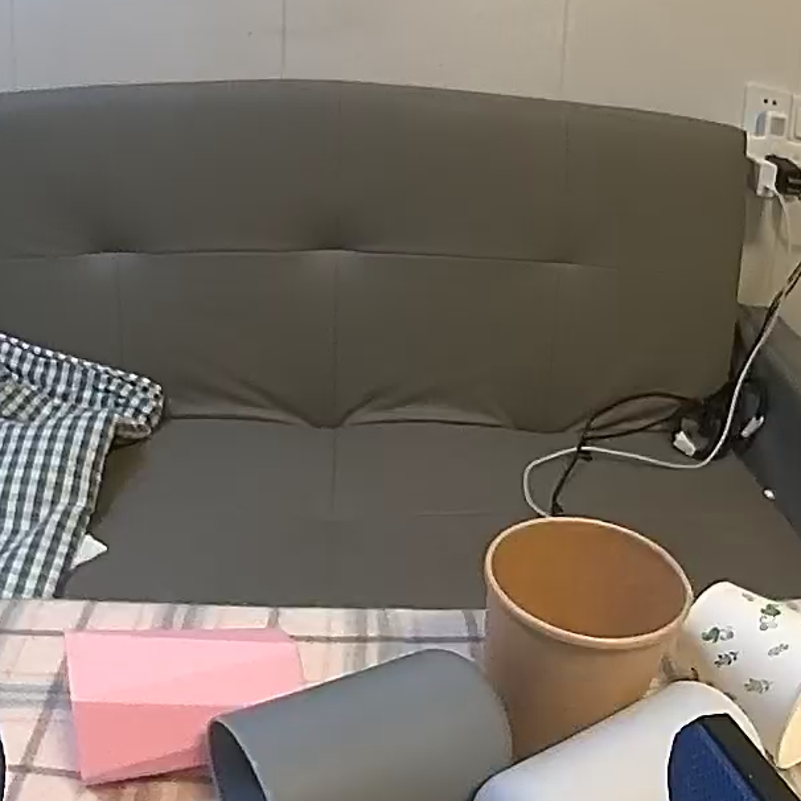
If the camera turned away from the pink box near <147, 694> by mistake, from which edge of the view would the pink box near <147, 694> leave, left or right?

Left.

After rotating the image 180 degrees, does the brown paper cup near <587, 606> appear to the left of the grey cup near <352, 767>?

Yes.

From the camera's view, which way should the brown paper cup near <587, 606> not be slid if it is meant to get closer to the grey cup near <352, 767> sideways: right or left?

Right.

The pink box near <147, 694> should sit in the middle of the final image. Adding canvas is not allowed, only trimming: which side, left or right?

Right.

